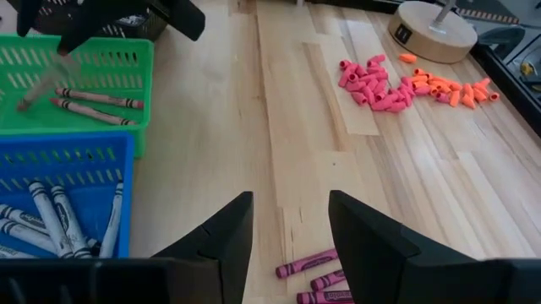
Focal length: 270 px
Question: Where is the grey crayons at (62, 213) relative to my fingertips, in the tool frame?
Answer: 16.2 cm left / 5.5 cm down / 7.4 cm forward

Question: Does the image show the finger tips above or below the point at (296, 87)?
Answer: below

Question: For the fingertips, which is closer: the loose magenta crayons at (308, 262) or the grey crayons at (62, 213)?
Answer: the loose magenta crayons

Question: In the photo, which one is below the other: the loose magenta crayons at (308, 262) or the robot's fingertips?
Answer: the loose magenta crayons at (308, 262)

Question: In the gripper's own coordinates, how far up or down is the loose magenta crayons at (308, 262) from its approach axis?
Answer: 10.4 cm down

